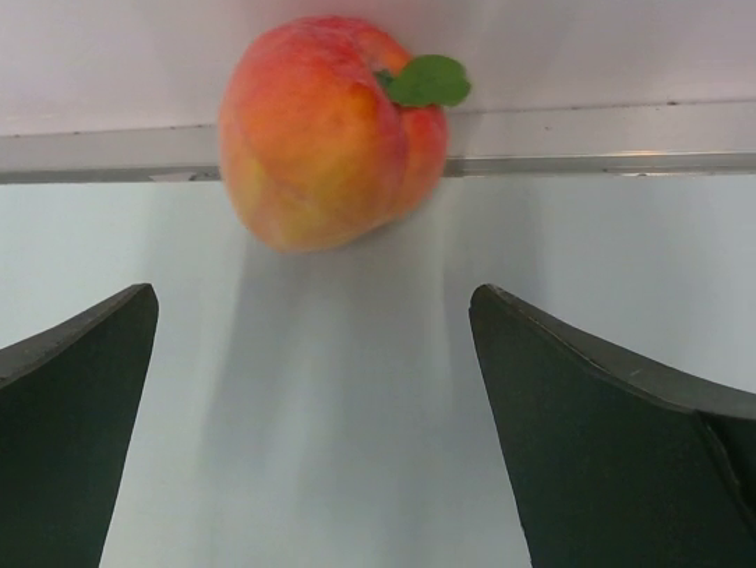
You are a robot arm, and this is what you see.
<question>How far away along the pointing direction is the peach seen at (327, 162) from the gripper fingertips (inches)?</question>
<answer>0.9 in</answer>
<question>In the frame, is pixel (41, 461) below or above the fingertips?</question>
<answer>below</answer>
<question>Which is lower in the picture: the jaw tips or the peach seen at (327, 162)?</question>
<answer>the jaw tips</answer>
